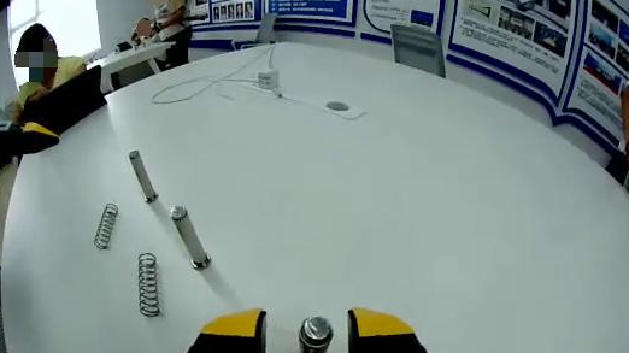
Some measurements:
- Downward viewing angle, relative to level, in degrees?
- 37 deg.
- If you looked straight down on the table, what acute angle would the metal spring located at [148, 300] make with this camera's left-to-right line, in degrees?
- 64 deg.
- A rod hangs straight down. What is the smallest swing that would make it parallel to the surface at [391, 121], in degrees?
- 90 deg.
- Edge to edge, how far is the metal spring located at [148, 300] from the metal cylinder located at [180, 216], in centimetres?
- 3.3 centimetres.
